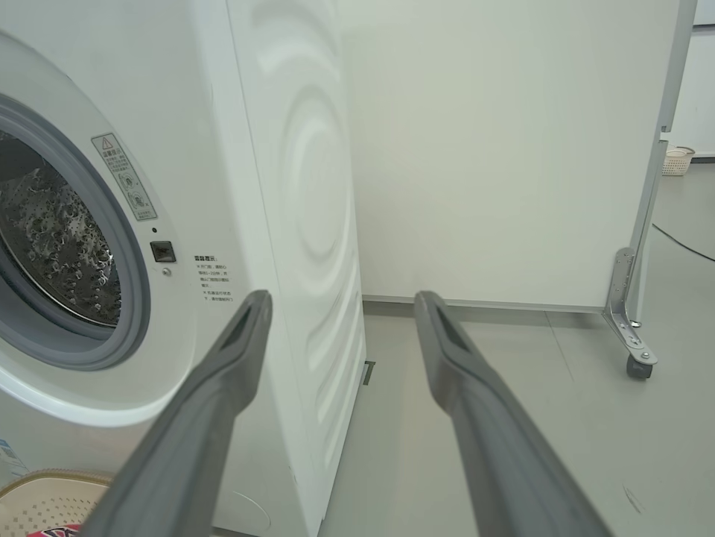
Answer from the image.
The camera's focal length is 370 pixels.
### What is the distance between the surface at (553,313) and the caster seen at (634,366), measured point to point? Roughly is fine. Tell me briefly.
The 3D distance between the surface at (553,313) and the caster seen at (634,366) comes to 27 cm.

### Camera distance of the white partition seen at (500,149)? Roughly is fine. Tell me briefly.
The camera is separated from the white partition seen at (500,149) by 79 cm.

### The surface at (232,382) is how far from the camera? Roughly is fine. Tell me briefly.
The depth of the surface at (232,382) is 8 cm.

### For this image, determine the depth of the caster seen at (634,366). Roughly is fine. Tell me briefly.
The estimated depth of the caster seen at (634,366) from the camera is 77 cm.

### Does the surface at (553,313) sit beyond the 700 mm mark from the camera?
Yes

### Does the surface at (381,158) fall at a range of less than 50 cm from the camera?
No

